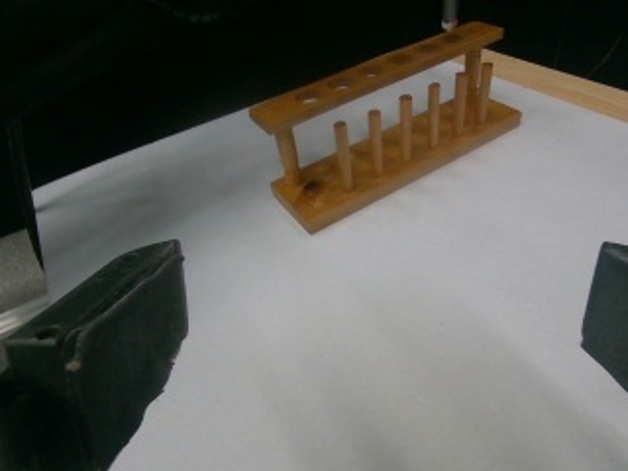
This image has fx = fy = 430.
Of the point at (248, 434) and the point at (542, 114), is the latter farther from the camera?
yes
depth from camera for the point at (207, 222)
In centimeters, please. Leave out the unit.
37.0
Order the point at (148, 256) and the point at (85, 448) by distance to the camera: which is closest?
point at (85, 448)
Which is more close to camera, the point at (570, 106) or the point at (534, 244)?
point at (534, 244)
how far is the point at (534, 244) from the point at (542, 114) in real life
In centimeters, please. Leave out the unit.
18.9
